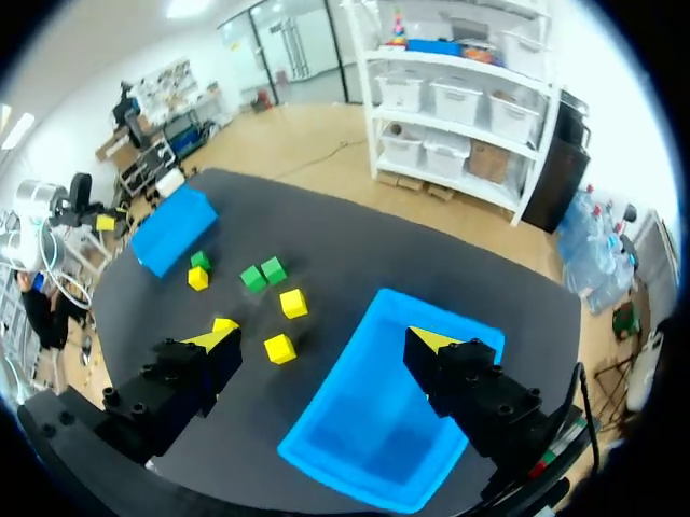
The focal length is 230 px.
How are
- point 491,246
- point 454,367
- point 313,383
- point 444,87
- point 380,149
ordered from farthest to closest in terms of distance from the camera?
1. point 380,149
2. point 491,246
3. point 444,87
4. point 313,383
5. point 454,367

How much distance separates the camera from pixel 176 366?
52mm

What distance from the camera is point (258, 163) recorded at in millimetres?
2171

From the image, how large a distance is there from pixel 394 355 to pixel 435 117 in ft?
4.288

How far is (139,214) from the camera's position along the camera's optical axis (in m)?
2.221

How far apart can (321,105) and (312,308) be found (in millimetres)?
3680

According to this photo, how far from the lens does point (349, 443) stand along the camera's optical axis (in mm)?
207

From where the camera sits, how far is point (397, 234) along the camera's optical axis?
39.4 cm

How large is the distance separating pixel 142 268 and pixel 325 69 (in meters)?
3.602

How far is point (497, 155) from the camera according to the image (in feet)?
3.470

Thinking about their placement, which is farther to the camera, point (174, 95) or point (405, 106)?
point (174, 95)

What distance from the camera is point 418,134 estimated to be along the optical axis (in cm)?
124.7

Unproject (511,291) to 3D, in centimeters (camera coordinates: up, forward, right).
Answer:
(-6.5, 28.0, 29.1)

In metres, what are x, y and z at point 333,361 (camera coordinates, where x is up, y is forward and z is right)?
(-0.149, 0.284, 0.003)

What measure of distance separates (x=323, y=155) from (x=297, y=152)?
33.4cm

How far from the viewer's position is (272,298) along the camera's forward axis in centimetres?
36.1

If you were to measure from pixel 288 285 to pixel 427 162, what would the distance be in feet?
4.403

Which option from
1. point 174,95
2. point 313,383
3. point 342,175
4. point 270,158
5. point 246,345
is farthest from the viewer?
point 174,95

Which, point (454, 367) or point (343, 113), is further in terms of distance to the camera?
point (343, 113)

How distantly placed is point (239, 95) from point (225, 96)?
348 mm

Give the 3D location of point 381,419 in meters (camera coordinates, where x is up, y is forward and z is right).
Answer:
(-0.209, 0.221, 0.061)

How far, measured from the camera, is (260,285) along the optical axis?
372 millimetres

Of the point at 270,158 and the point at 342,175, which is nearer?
the point at 342,175
